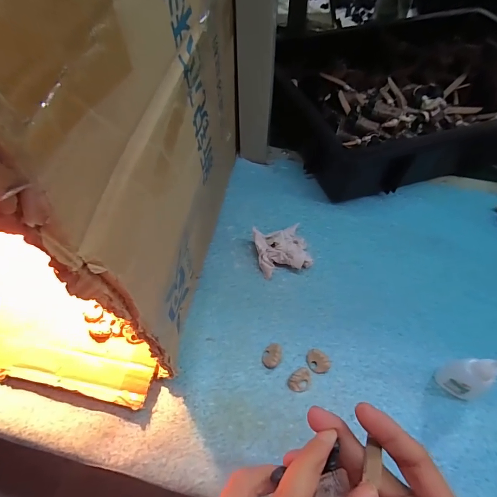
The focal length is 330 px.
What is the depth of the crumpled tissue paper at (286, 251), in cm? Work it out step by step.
Edge pixels: (255, 227), (269, 279)
Physical size: about 6.3 cm
Size in pixels = sqrt((269 - 255)^2 + (279 - 227)^2) = 54 px
Depth = focal length * physical size / size in pixels = 330 * 6.3 / 54 = 38.5 cm
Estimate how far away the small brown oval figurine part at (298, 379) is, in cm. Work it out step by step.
Edge pixels: (299, 367), (299, 392)
Physical size: about 2.4 cm
Size in pixels = 392 - 367 = 25 px
Depth = focal length * physical size / size in pixels = 330 * 2.4 / 25 = 31.7 cm
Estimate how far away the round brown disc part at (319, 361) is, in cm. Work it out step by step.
Edge pixels: (318, 349), (318, 374)
Physical size: about 2.5 cm
Size in pixels = 374 - 349 = 25 px
Depth = focal length * physical size / size in pixels = 330 * 2.5 / 25 = 33.0 cm
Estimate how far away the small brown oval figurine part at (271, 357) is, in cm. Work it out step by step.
Edge pixels: (272, 343), (272, 369)
Physical size: about 2.6 cm
Size in pixels = 369 - 343 = 26 px
Depth = focal length * physical size / size in pixels = 330 * 2.6 / 26 = 33.0 cm
